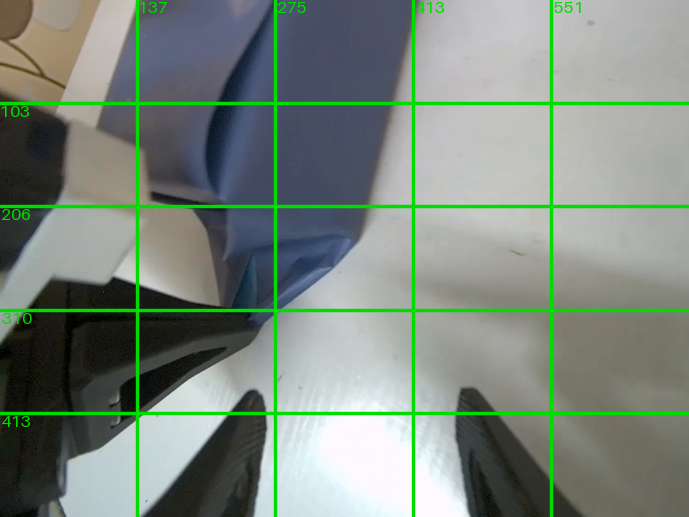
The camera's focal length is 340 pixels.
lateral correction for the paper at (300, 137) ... left
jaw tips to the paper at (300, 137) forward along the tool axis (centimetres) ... 6.3
